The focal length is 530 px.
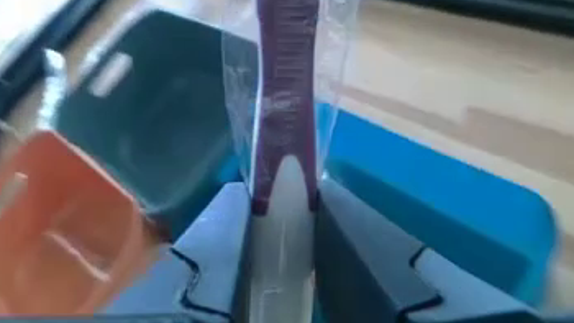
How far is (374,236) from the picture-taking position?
8.1cm

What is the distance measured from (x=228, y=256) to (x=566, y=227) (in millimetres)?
287

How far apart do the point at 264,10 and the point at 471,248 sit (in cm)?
26.5

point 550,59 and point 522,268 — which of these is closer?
point 522,268

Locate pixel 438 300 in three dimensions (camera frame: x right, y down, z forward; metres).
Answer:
(0.017, 0.016, 0.064)

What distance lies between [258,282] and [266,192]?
0.017 m

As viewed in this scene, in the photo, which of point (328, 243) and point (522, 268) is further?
point (522, 268)

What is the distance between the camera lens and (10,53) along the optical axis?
2.398 ft

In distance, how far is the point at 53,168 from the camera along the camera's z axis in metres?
0.475

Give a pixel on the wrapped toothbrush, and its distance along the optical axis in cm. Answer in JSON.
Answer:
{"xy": [286, 61], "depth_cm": 9.6}

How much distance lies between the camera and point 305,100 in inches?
3.79

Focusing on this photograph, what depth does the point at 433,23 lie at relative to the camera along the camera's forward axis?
0.421m

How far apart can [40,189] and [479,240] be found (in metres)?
0.373

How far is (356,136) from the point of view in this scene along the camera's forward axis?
345mm

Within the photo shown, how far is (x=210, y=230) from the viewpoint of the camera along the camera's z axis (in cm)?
8.1

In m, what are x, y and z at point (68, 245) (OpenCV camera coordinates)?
(-0.198, 0.076, 0.472)

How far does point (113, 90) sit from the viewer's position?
1.600ft

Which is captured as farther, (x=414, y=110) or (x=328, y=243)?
(x=414, y=110)
